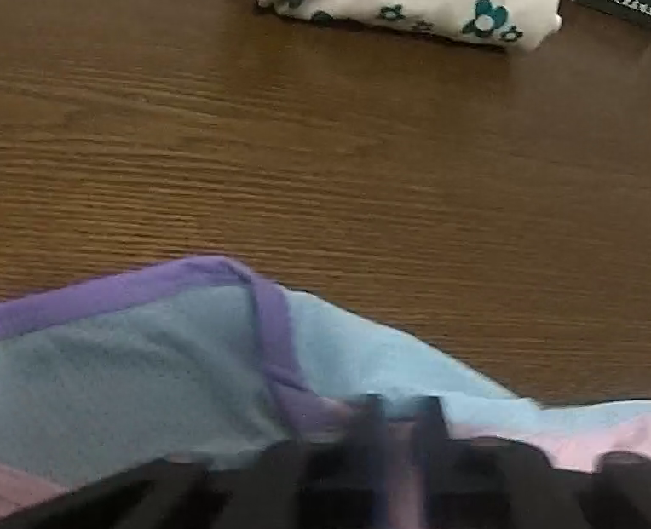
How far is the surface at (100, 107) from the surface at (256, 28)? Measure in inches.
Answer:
about 3.8 in
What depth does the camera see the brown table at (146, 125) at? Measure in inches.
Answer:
about 8.8 in
